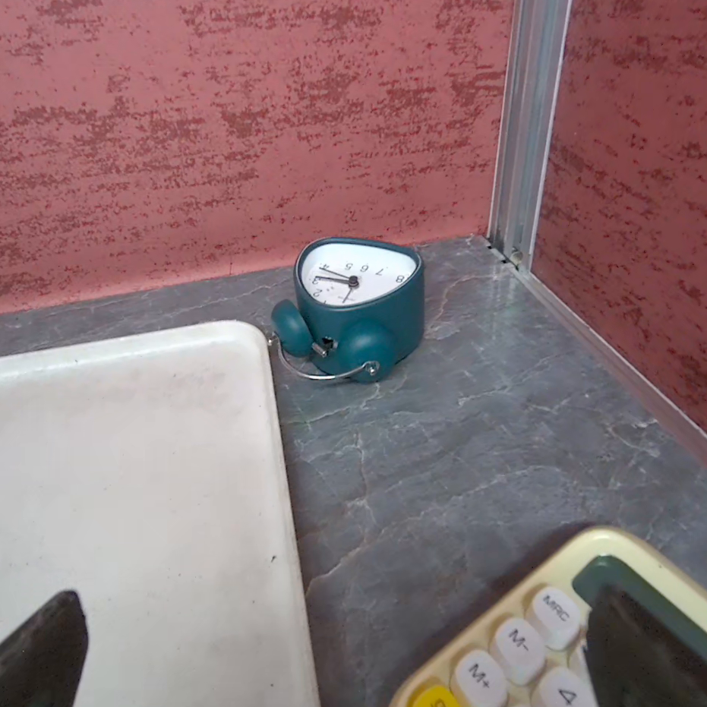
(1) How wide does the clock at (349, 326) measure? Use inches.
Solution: 4
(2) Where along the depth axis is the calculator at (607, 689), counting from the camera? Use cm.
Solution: 9
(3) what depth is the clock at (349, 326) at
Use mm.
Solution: 304
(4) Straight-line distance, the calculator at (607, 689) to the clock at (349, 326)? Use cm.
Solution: 23
